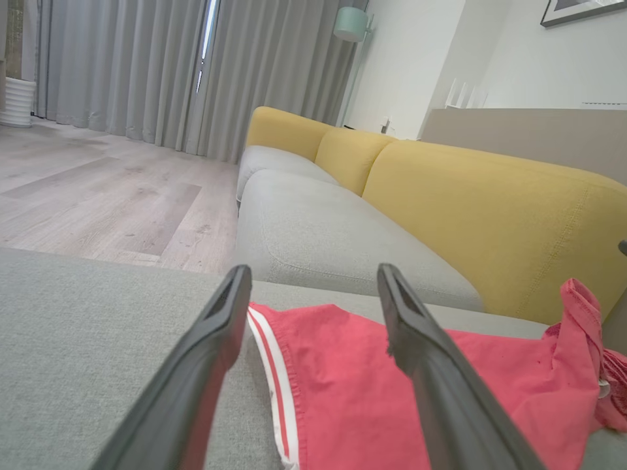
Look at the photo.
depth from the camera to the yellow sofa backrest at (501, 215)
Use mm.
829 mm.
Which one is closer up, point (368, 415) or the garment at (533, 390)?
Point (368, 415).
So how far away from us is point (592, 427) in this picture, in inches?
12.0 in.
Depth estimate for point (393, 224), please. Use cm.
111.2 cm.
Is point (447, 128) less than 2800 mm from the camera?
Yes.
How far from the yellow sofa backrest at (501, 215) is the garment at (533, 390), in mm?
629 mm.
